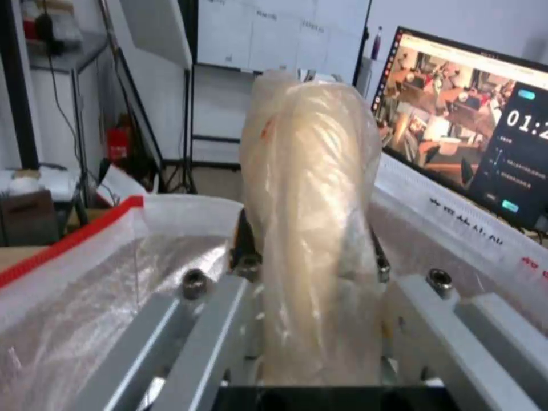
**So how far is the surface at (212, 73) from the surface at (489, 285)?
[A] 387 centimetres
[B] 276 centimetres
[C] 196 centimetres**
[B] 276 centimetres

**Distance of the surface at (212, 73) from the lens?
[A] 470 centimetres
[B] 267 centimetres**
[B] 267 centimetres

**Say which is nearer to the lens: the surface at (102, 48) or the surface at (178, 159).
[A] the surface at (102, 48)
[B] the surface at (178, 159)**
[A] the surface at (102, 48)

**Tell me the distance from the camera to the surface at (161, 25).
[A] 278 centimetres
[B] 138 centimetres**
[B] 138 centimetres

